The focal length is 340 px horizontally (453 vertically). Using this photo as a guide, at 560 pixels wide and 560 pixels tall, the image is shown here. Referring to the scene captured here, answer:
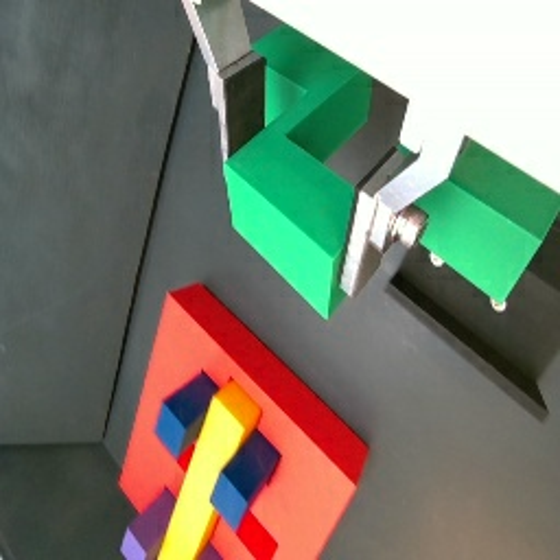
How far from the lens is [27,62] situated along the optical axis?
1.075 ft

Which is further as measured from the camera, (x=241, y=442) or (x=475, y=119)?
(x=241, y=442)

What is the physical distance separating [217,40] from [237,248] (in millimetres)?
246

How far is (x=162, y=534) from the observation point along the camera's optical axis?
37.0cm

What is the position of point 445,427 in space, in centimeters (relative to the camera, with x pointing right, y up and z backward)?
(15.1, -9.6, -30.0)

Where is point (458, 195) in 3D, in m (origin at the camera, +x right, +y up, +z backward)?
(0.078, 0.027, -0.143)

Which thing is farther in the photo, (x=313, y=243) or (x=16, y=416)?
(x=16, y=416)

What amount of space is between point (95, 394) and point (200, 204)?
0.922 ft

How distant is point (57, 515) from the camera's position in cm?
46.4

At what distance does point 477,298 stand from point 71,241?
0.428 m

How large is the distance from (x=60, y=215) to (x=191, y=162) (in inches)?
6.19

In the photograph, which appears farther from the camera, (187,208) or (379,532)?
(187,208)

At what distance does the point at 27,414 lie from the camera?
479mm

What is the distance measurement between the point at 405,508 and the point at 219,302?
0.814 feet

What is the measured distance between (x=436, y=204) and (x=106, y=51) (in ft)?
1.122

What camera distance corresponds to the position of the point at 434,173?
95 millimetres

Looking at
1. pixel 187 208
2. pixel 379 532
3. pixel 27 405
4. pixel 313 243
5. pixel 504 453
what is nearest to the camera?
pixel 313 243

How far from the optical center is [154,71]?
0.362 metres

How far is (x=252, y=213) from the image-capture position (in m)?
0.156

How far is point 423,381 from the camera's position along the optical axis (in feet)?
0.997

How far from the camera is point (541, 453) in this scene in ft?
0.881

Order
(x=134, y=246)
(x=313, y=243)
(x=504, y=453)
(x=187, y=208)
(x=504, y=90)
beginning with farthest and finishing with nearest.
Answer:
(x=134, y=246)
(x=187, y=208)
(x=504, y=453)
(x=313, y=243)
(x=504, y=90)

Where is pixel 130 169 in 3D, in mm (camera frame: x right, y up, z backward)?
(-166, 98, -394)
